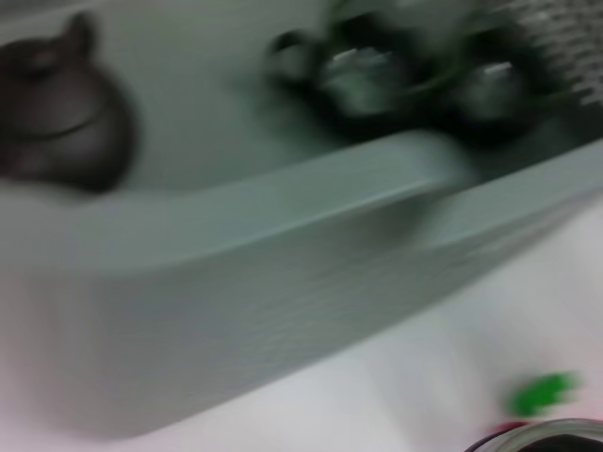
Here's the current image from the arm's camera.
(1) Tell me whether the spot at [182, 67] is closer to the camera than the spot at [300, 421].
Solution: No.
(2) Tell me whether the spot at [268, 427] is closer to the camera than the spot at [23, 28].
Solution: Yes.
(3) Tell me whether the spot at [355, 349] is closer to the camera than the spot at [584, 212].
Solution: Yes.
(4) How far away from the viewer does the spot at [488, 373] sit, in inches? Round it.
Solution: 11 in.
